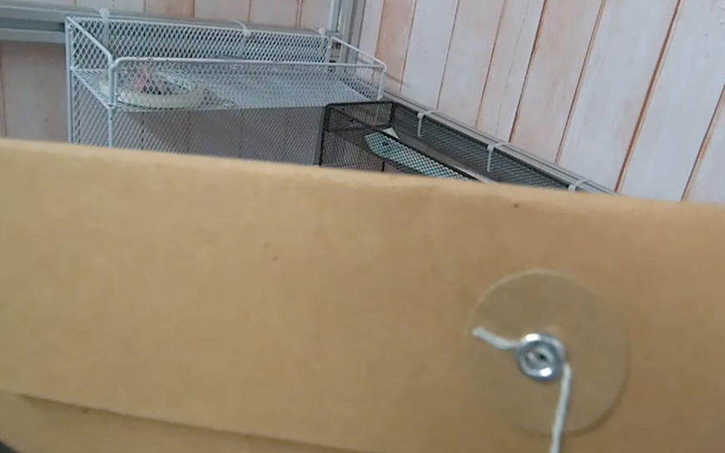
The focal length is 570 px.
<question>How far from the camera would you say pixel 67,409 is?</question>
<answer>That's 0.119 m.</answer>
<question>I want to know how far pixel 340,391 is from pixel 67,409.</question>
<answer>Approximately 0.061 m.</answer>
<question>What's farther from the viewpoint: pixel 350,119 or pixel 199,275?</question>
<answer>Pixel 350,119 is the farther one.</answer>
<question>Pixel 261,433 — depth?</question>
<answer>Close to 0.099 m.</answer>
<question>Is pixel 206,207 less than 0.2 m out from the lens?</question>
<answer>yes</answer>
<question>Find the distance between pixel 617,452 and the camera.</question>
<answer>It's 0.077 m away.</answer>
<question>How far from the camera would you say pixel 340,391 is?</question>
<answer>Depth: 0.091 m.</answer>
